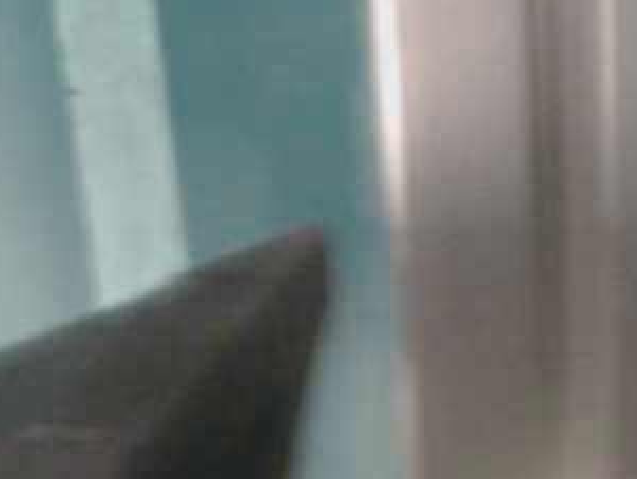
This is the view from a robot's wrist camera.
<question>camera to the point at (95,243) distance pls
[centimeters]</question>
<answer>about 17.5 centimeters</answer>
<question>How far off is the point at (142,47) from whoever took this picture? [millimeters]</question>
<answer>about 166 millimeters</answer>
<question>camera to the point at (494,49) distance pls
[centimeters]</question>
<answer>about 11.3 centimeters</answer>
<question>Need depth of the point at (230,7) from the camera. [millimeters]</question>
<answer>about 163 millimeters</answer>
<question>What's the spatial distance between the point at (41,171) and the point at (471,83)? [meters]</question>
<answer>about 0.075 meters</answer>
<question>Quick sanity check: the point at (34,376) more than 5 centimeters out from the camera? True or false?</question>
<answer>true</answer>
